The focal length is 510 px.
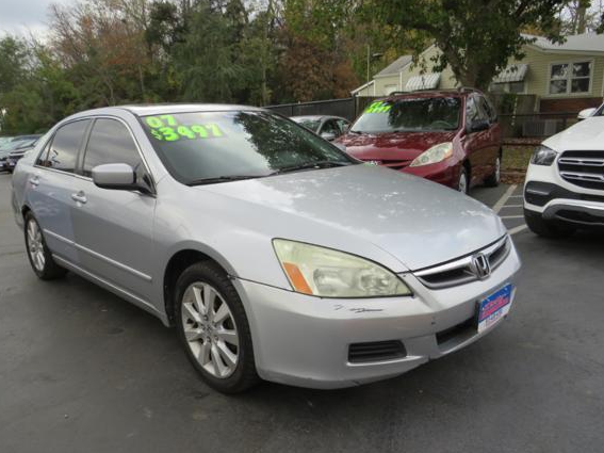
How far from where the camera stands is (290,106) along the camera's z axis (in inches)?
896

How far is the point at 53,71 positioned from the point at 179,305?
40.2 meters

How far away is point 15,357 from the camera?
337 centimetres

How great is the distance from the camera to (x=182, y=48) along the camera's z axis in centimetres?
3089

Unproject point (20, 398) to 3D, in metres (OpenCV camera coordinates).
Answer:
(-1.60, 0.98, 2.88)

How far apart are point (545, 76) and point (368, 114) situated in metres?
19.9

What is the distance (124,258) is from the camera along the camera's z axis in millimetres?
3310

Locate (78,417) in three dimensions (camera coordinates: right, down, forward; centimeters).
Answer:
(-118, 100, 266)

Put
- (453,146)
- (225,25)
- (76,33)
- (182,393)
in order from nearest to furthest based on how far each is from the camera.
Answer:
(182,393) → (453,146) → (225,25) → (76,33)

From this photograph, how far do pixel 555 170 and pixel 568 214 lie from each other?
0.44m

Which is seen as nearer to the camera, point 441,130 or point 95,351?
point 95,351

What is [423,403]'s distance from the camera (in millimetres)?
2659

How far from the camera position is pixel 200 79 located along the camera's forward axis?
97.8ft

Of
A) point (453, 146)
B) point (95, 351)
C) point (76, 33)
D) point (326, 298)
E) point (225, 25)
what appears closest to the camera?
point (326, 298)

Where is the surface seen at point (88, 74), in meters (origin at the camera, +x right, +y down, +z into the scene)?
(-15.10, -10.79, 36.16)

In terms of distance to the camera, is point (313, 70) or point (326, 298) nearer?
point (326, 298)

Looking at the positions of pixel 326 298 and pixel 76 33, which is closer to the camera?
pixel 326 298

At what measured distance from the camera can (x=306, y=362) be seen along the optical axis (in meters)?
2.32

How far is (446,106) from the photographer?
7370 mm

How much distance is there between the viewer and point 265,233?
2.47 m

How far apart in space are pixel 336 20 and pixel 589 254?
1001 centimetres

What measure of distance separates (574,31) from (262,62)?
26797 mm

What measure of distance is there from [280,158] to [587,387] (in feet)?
7.53
